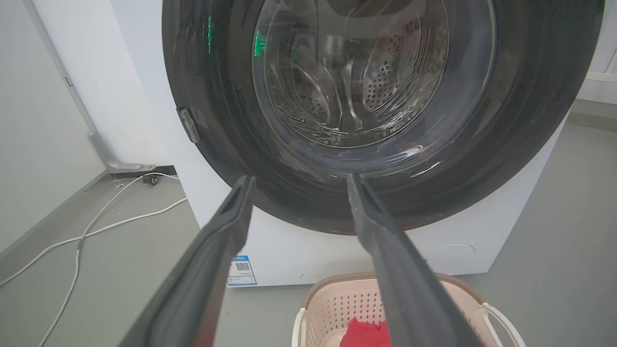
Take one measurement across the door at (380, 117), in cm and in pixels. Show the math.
Real size ≈ 48.9 cm
Endpoints: (180, 117), (563, 117)
Size in the image = 563 - 180 = 383 px
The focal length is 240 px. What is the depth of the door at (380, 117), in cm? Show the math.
Depth = focal length * real size / size in the image = 240 * 48.9 / 383 = 30.6 cm
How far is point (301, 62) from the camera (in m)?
0.344
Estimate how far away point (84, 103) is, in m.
0.915
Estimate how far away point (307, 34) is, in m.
0.323
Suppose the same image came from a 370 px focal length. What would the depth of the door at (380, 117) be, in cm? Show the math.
Depth = focal length * real size / size in the image = 370 * 48.9 / 383 = 47.2 cm
